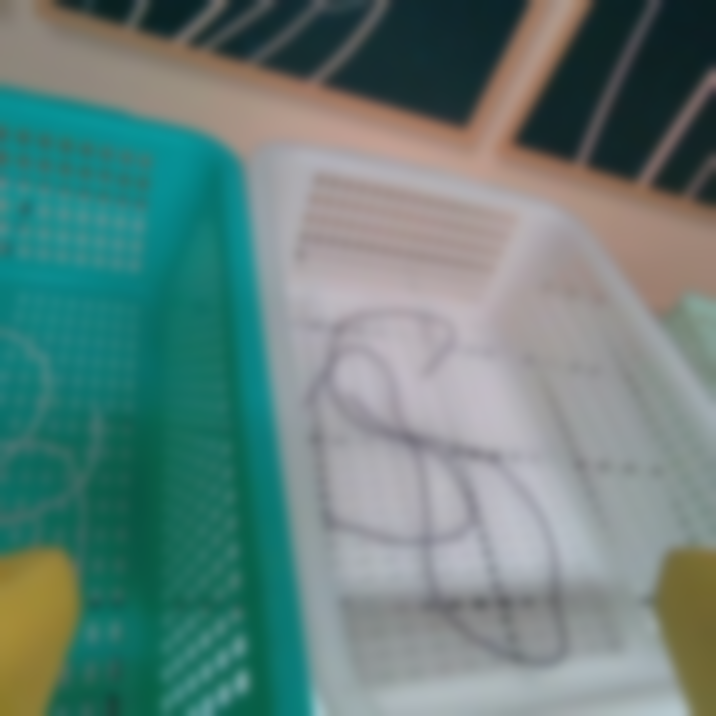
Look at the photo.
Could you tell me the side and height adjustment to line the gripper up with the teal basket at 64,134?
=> 166 mm to the left and 40 mm up, then it's aligned.
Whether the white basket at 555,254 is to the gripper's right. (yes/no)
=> yes
